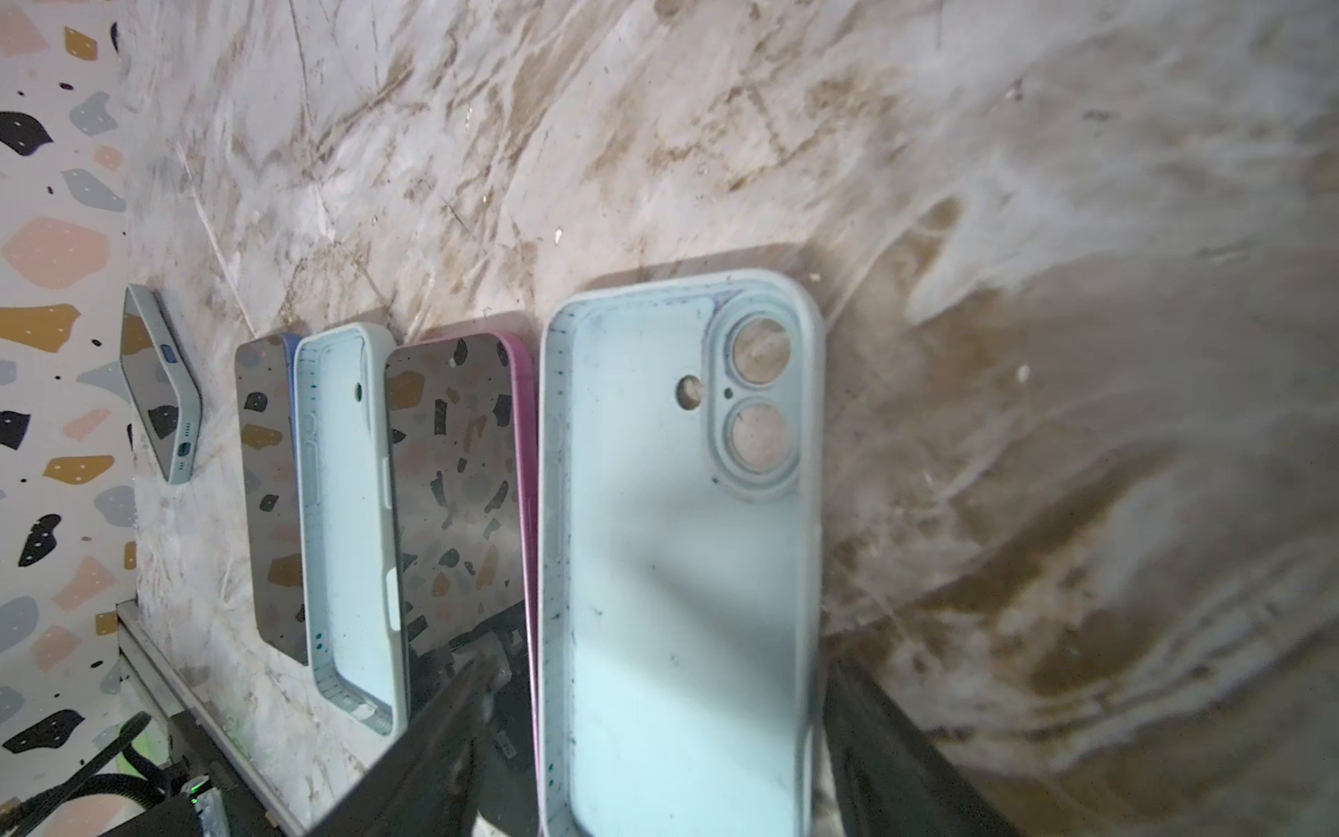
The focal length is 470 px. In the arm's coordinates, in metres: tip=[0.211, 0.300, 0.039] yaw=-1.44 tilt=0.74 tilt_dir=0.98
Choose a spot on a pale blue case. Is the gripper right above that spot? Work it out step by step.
Pale blue case: at (681, 579)
Going straight down, the gripper lands at: (709, 635)
Gap right in the image ≈ -0.008 m
Gap up in the image ≈ 0.011 m
Image right, in the arm's axes = (cos(yaw), sin(yaw)) = (cos(-1.44), sin(-1.44)) = (0.130, -0.991)
Image up, in the arm's axes = (-sin(yaw), cos(yaw)) = (0.991, 0.130)
Move = gap right * image right + gap up * image up = -0.008 * (0.130, -0.991) + 0.011 * (0.991, 0.130) = (0.010, 0.009) m
New position = tip + move = (0.211, 0.300) + (0.010, 0.009) = (0.221, 0.309) m
Length of the move = sqrt(0.010^2 + 0.009^2) = 0.013 m
Lined up (within 0.02 m)? 0.013 < 0.02, so yes
